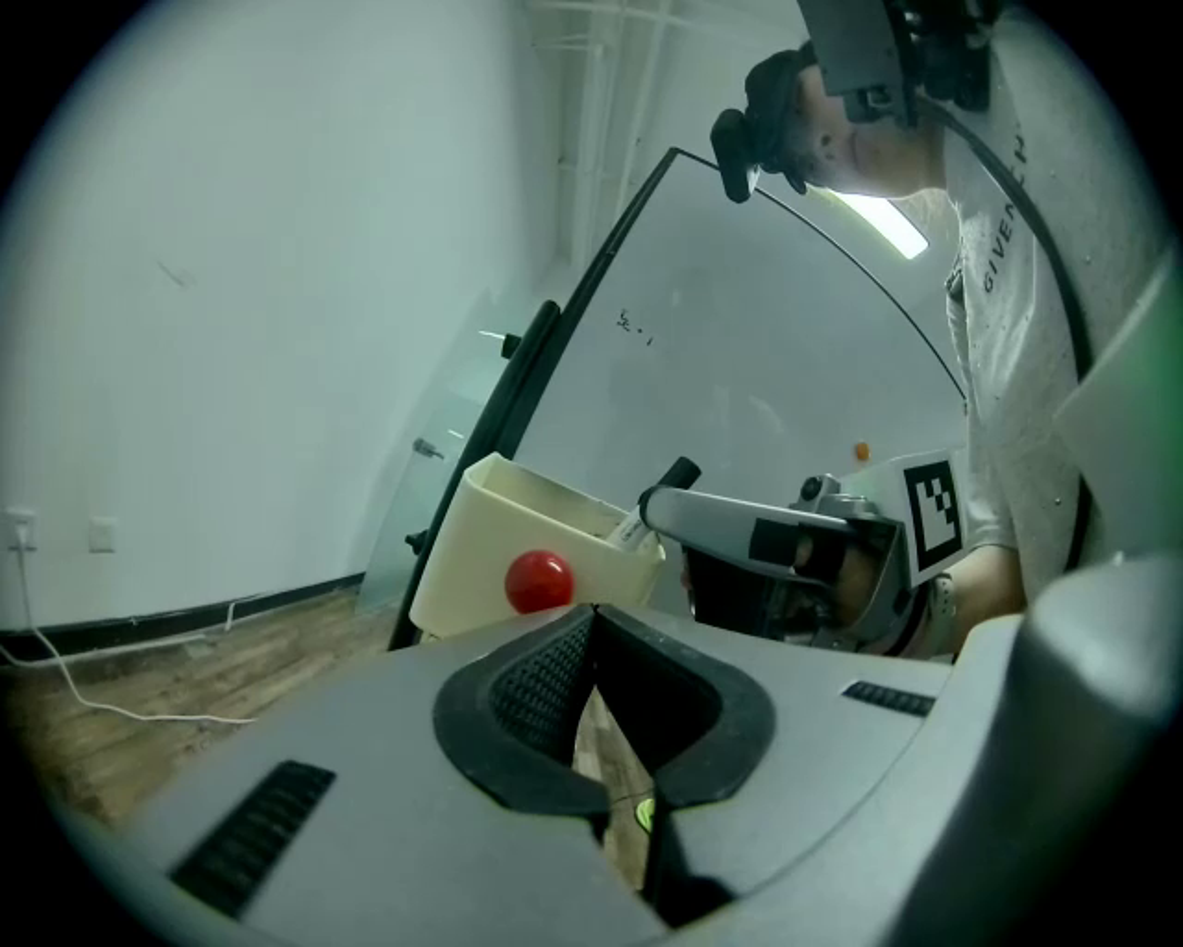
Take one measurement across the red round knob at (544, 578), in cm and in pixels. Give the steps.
True size ≈ 3.1 cm
Opposite edges: (506, 587), (571, 573)
Size in the image = √((571 − 506)² + (587 − 573)²) = 66 px
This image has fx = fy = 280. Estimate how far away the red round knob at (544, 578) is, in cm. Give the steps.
Distance from the camera = focal length × true size / size in the image = 280 × 3.1 / 66 = 13.2 cm
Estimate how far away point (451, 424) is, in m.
1.988
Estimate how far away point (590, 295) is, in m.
0.290
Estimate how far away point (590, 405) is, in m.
0.271
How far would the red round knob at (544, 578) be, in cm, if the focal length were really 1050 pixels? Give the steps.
Distance from the camera = focal length × true size / size in the image = 1050 × 3.1 / 66 = 49.3 cm
